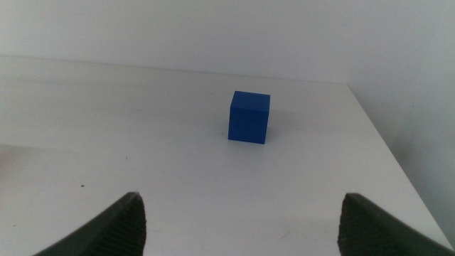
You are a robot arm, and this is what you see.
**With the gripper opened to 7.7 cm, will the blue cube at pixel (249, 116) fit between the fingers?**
yes

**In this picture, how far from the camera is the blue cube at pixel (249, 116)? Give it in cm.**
42.1 cm

